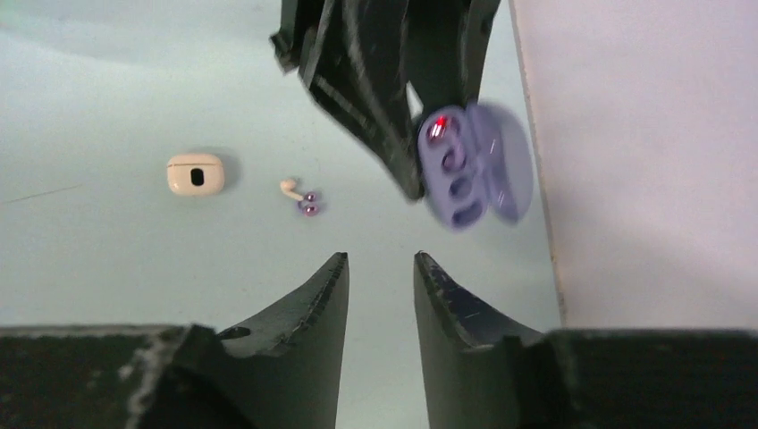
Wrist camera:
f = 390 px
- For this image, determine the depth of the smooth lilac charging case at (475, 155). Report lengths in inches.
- 7in.
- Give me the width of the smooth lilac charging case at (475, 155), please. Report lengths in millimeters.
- 48mm
